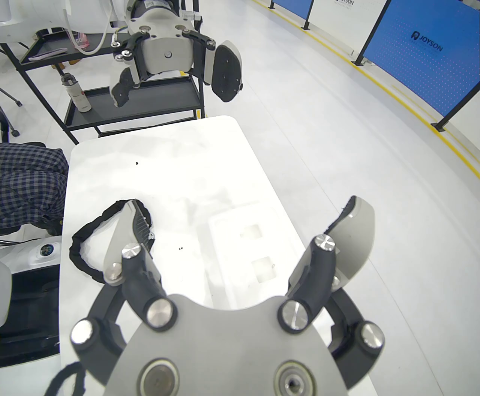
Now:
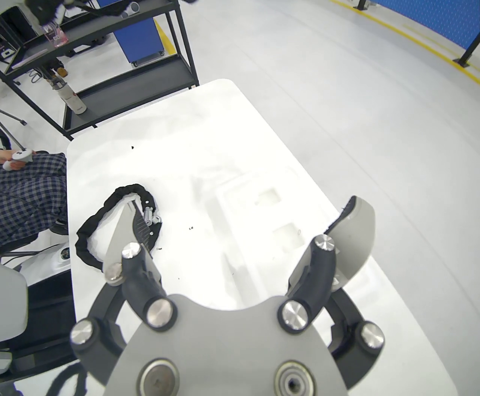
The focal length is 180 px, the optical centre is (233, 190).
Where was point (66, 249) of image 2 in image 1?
[47, 246]
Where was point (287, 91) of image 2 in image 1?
[281, 127]
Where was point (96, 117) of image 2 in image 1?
[99, 119]
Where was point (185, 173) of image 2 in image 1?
[183, 196]
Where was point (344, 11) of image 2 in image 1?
[342, 64]
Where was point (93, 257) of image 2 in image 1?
[85, 262]
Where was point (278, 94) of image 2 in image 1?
[273, 128]
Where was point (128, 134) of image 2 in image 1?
[134, 150]
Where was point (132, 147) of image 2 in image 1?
[137, 163]
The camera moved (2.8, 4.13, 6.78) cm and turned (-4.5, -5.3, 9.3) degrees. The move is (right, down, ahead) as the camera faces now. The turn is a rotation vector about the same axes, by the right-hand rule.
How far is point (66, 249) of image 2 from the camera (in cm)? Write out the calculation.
Match in image 1: (47, 246)
Lens distortion: too large to triangulate
Depth ≈ 66.2 cm
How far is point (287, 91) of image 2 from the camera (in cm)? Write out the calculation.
Match in image 1: (281, 127)
Lens distortion: small
With the camera's turn undone = (281, 127) rotated by (4.5, 5.3, -9.3) degrees = (288, 100)
Disparity in y = 100 - 91 = 9 px, too small to triangulate
Depth ≈ 136.1 cm
